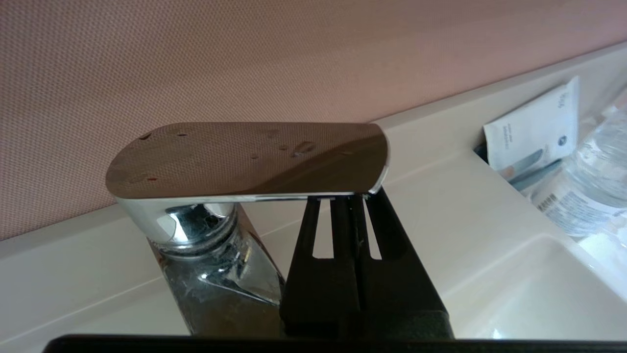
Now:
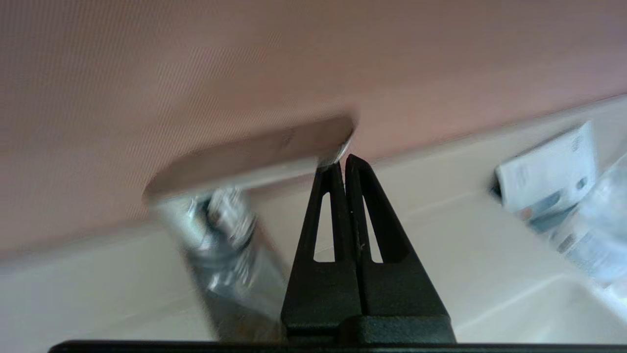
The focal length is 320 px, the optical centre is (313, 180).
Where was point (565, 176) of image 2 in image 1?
[548, 133]
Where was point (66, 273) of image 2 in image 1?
[25, 263]
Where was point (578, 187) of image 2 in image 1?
[559, 143]
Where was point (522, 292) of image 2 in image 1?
[506, 253]
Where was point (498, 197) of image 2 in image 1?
[484, 156]
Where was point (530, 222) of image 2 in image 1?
[511, 181]
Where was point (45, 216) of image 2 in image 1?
out of view
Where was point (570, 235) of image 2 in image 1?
[552, 194]
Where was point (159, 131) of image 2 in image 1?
[114, 101]
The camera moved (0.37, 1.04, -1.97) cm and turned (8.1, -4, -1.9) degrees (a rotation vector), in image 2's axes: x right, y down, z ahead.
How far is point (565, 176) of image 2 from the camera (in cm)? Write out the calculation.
In image 1: (548, 133)
Lens distortion: small
Without the rotation = (548, 133) rotated by (-8.1, 4, 1.9) degrees = (583, 186)
Disparity in x = 583 - 565 = 18 px
Pixels from centre = 583 - 313 = 270 px
Depth = (focal length * move right - pixels from centre * move ahead) / disparity = (320 * 0.37 - 270 * (-1.97)) / 18 = (118.4 - (-531.9)) / 18 = 650.3 / 18 = 36.1 cm
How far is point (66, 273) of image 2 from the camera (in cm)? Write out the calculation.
In image 1: (25, 263)
Lens distortion: small
Without the rotation = (25, 263) rotated by (-8.1, 4, 1.9) degrees = (48, 298)
Disparity in y = 298 - 273 = 25 px
Pixels from centre = 298 - 180 = 118 px
Depth = (focal length * move down - pixels from centre * move ahead) / disparity = (320 * 1.04 - 118 * (-1.97)) / 25 = (332.8 - (-232.46)) / 25 = 565.26 / 25 = 22.6 cm
